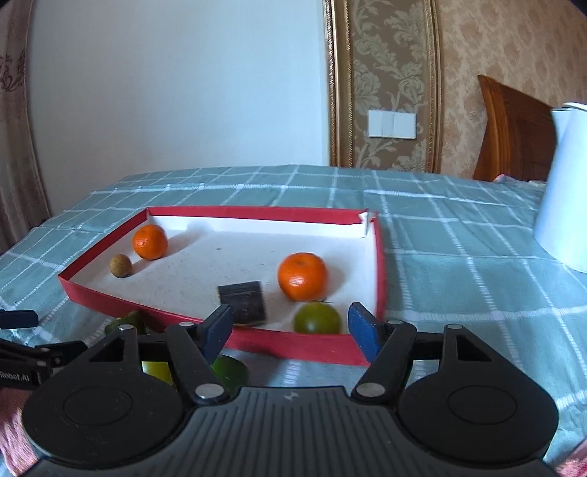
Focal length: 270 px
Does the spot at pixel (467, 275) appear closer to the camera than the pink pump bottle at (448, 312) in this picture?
This photo doesn't show any pink pump bottle.

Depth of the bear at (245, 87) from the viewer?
I can't spot any bear.

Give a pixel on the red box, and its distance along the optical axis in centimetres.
(294, 347), 17 centimeters

